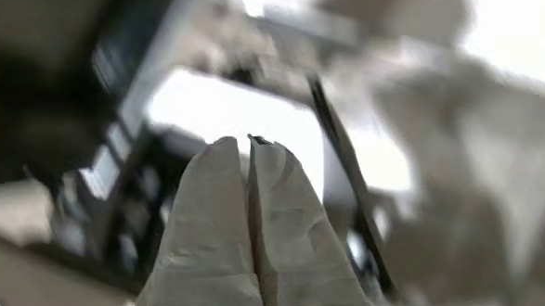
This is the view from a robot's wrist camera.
point (x=378, y=41) observed depth ... 36.7 centimeters.
point (x=422, y=3) z-depth ... 36.2 centimeters.
distance camera to point (x=543, y=82) ... 35.5 centimeters.
point (x=348, y=40) camera range ... 36.9 centimeters.
point (x=501, y=15) z-depth ... 35.6 centimeters.
depth reading for point (x=253, y=16) ... 37.7 centimeters.
point (x=539, y=85) depth estimate ... 35.6 centimeters.
